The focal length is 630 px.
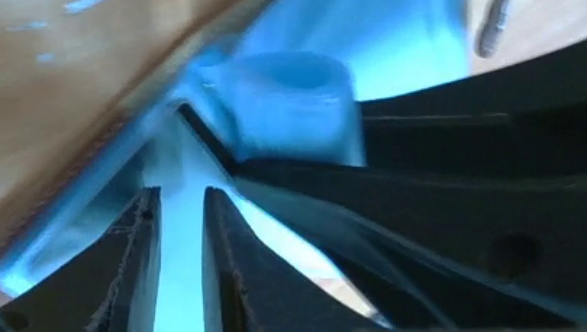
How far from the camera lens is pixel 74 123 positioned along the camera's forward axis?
0.428 ft

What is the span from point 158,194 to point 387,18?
0.07 metres

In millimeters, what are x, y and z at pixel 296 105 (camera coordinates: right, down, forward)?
(0, -13, 132)

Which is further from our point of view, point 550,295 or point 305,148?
point 305,148

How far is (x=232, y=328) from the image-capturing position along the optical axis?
76 mm

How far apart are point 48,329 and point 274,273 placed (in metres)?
0.04

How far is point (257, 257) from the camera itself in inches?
4.02

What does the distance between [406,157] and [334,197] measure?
0.072ft

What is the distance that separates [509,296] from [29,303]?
0.08m

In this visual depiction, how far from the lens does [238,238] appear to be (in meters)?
0.11

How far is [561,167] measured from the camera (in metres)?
0.13

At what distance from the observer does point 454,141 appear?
0.446 ft

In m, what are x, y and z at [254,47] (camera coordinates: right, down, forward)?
(-0.009, -0.028, 0.145)

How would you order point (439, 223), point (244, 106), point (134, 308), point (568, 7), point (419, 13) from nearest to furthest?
1. point (134, 308)
2. point (439, 223)
3. point (244, 106)
4. point (419, 13)
5. point (568, 7)

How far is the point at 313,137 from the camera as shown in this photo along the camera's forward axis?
0.14 metres

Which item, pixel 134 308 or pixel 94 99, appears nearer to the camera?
pixel 134 308

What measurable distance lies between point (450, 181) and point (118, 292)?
6.5cm

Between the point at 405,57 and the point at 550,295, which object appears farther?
the point at 405,57

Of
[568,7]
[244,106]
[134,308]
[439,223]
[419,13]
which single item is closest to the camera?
[134,308]

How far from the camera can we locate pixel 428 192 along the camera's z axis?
0.400 ft

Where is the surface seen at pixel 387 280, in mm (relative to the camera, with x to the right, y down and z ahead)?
(19, 24, 139)

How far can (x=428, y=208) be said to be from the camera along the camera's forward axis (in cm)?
12.0

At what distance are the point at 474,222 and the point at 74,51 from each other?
3.19 inches
